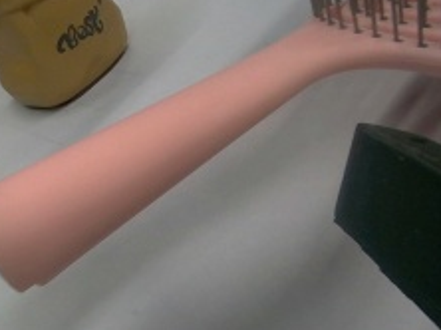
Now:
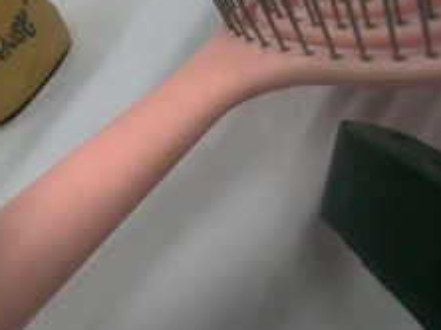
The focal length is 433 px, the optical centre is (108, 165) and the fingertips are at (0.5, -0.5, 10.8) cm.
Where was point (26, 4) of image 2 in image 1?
[99, 2]
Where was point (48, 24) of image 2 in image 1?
[113, 24]
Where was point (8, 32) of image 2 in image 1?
[81, 24]
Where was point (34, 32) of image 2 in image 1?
[101, 29]
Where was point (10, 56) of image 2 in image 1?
[78, 46]
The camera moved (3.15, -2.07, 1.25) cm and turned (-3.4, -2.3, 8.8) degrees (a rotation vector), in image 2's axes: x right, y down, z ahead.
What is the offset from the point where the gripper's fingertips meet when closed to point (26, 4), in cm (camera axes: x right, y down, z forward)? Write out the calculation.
In image 1: (99, 2)
Lens distortion: small
With the camera's turn undone = (99, 2) rotated by (3.4, 2.3, -8.8) degrees = (89, -26)
Disparity in x = 89 - 26 = 63 px
Pixels from centre = 89 - 108 = -19 px
Depth = (focal length · move right - pixels from centre · move ahead) / disparity = (433 · 3.15 - (-19) · 1.25) / 63 = (1363.95 - (-23.75)) / 63 = 1387.7 / 63 = 22.0 cm
Right of the camera = (x - centre x) · depth / focal length = (26 - 108) · 22.0 / 433 = -4.2 cm
Down from the camera = (y - centre y) · depth / focal length = (4 - 165) · 22.0 / 433 = -8.2 cm
Offset = (right, down, depth) - fingertips = (-4.2, -8.2, 22.0) - (0.5, -0.5, 10.8) = (-4.7, -7.7, 11.2) cm
Between the fingers? no
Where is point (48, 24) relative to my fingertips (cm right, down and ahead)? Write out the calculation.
In image 1: (113, 24)
Lens distortion: small
With the camera's turn undone = (113, 24) rotated by (3.4, 2.3, -8.8) degrees = (107, -5)
Disparity in x = 107 - 48 = 59 px
Pixels from centre = 107 - 108 = -1 px
Depth = (focal length · move right - pixels from centre · move ahead) / disparity = (433 · 3.15 - (-1) · 1.25) / 59 = (1363.95 - (-1.25)) / 59 = 1365.2 / 59 = 23.1 cm
Right of the camera = (x - centre x) · depth / focal length = (48 - 108) · 23.1 / 433 = -3.2 cm
Down from the camera = (y - centre y) · depth / focal length = (24 - 165) · 23.1 / 433 = -7.5 cm
Offset = (right, down, depth) - fingertips = (-3.2, -7.5, 23.1) - (0.5, -0.5, 10.8) = (-3.7, -7.0, 12.3) cm
Between the fingers? no
